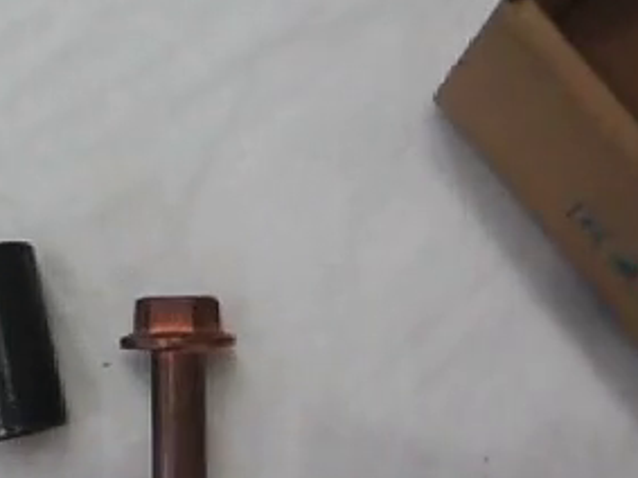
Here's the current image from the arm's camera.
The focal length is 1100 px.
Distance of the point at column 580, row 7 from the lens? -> 21.8cm
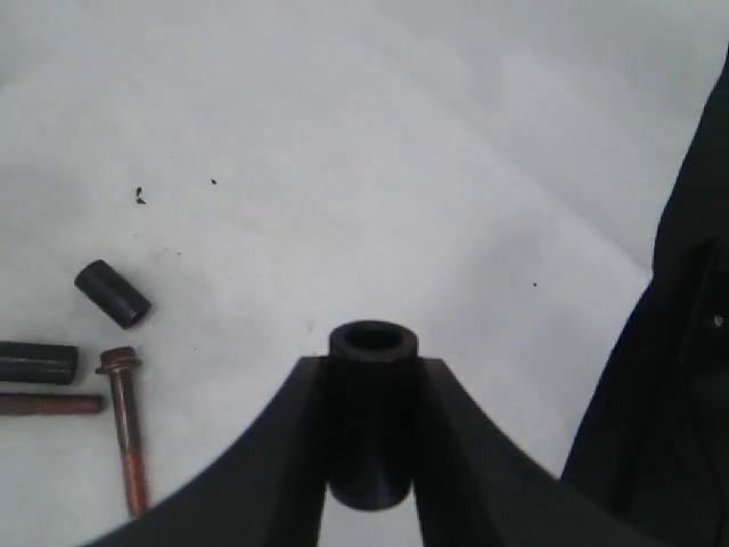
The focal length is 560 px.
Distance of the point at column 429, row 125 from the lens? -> 38.8cm
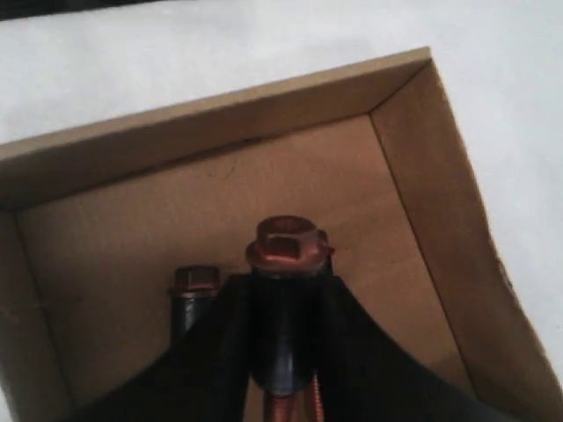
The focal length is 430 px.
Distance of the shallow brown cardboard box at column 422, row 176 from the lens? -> 18.6cm
